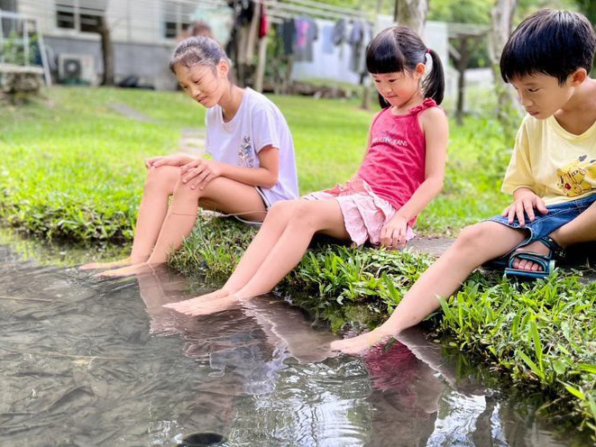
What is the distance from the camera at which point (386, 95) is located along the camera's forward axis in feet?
10.1

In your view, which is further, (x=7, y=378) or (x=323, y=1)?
(x=323, y=1)

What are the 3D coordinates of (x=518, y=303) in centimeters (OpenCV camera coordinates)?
(79, 28, 239)

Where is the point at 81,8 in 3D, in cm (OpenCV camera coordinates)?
(-555, -553, 1788)

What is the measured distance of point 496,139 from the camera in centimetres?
622

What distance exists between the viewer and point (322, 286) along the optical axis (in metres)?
2.99

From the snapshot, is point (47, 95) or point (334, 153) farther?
point (47, 95)

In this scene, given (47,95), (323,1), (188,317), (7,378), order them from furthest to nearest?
(323,1)
(47,95)
(188,317)
(7,378)

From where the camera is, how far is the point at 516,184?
2736 millimetres

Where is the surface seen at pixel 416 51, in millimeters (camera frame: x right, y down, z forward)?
(520, -755, 2982)

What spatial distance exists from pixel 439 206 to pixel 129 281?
2.32 m

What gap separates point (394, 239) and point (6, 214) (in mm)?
2928

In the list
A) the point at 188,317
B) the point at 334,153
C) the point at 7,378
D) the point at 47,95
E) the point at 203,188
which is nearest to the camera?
the point at 7,378

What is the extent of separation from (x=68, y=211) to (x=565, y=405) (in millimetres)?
3242

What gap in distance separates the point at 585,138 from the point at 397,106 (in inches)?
38.9

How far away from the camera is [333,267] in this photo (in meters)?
3.01

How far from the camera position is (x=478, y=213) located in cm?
437

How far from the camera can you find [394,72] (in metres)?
2.97

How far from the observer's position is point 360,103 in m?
19.9

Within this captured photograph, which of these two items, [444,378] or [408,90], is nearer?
[444,378]

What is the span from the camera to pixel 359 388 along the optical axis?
2046 millimetres

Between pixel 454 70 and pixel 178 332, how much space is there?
20.5m

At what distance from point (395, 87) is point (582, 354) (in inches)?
60.4
